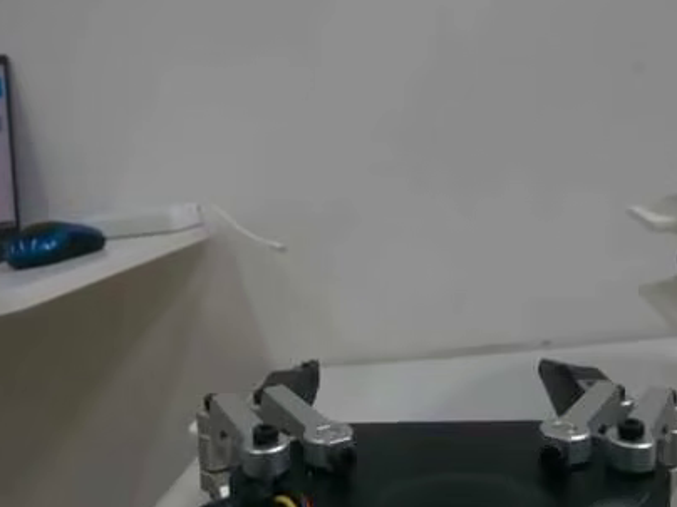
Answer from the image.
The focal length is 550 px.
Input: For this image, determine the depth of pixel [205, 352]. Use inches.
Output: 30.8 in
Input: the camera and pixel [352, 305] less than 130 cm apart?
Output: Yes
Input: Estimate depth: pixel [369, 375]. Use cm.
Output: 69.3 cm
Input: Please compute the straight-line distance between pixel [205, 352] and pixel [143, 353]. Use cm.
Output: 9.1 cm
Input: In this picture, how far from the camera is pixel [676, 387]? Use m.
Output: 0.522 m
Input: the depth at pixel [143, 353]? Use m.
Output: 0.802 m
